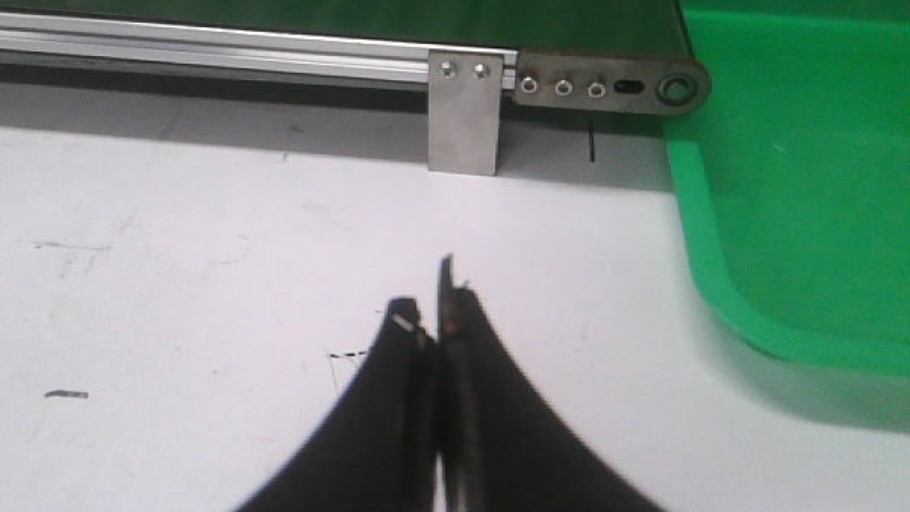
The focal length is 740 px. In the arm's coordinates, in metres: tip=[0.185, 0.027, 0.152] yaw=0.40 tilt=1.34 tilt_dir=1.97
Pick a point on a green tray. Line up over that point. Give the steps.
Green tray: at (804, 179)
Spot straight below the gripper: below the picture
Gap right in the picture ≈ 0.180 m
Gap up in the picture ≈ 0.213 m
Picture right, in the arm's axes = (cos(yaw), sin(yaw)) = (cos(0.40), sin(0.40)) = (0.921, 0.389)
Picture up, in the arm's axes = (-sin(yaw), cos(yaw)) = (-0.389, 0.921)
Move = gap right × picture right + gap up × picture up = 0.180 × (0.921, 0.389) + 0.213 × (-0.389, 0.921) = (0.083, 0.266) m
Target = tip + move = (0.185, 0.027) + (0.083, 0.266) = (0.268, 0.293) m
Distance to move = √(0.083² + 0.266²) = 0.279 m
Lined up before moving (within 0.02 m)? 0.279 ≥ 0.02, so no
